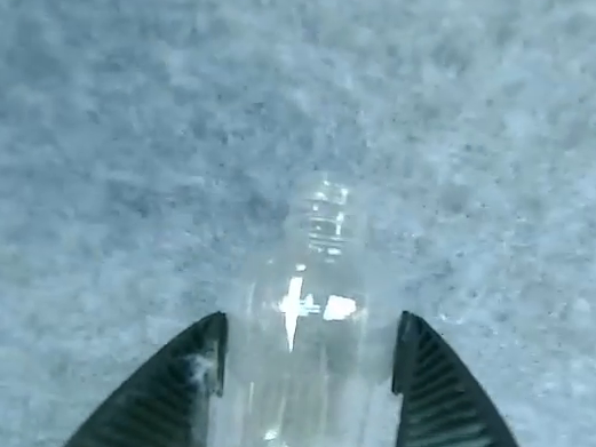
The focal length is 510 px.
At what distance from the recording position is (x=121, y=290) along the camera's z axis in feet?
0.466

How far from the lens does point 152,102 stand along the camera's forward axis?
0.408ft

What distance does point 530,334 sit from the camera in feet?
0.466

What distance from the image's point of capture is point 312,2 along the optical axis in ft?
0.379

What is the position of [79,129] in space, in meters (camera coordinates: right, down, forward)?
(-0.053, -0.023, 0.127)

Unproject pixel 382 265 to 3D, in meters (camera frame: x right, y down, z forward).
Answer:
(0.022, 0.011, 0.133)

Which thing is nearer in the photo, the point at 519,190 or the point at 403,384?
the point at 403,384

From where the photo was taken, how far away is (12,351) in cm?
15.0

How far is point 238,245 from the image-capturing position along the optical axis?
0.136 metres

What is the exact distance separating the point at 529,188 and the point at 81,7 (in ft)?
0.372

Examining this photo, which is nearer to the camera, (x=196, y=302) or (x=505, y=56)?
(x=505, y=56)

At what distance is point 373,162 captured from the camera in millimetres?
127

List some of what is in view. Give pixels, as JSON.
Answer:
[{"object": "clear uncapped plastic bottle", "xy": [311, 359]}]

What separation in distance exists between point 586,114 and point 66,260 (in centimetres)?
13.6

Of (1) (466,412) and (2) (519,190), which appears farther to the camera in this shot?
(2) (519,190)

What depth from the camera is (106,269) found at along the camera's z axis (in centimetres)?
14.0

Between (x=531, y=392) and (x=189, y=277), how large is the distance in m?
0.104
